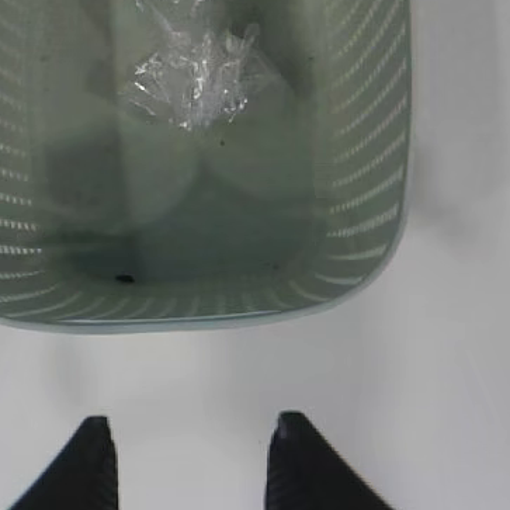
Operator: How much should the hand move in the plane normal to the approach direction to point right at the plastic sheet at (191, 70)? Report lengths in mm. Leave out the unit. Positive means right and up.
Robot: (+5, +40)
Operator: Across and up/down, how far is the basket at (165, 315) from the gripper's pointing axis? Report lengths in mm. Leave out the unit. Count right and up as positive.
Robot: (-5, -23)
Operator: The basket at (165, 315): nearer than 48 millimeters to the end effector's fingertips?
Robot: no
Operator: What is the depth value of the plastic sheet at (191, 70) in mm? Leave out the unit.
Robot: 264
